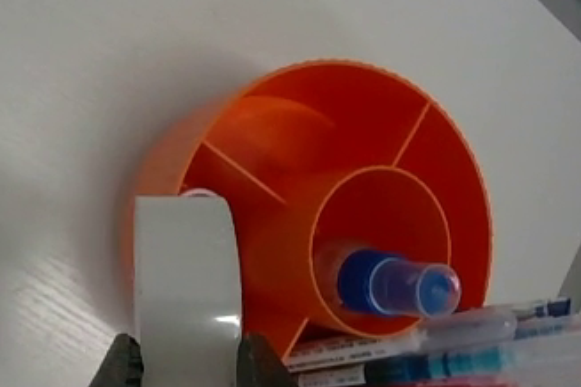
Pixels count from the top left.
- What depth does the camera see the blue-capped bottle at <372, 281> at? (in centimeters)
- 23.5 centimeters
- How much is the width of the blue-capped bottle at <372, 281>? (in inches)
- 0.8 inches
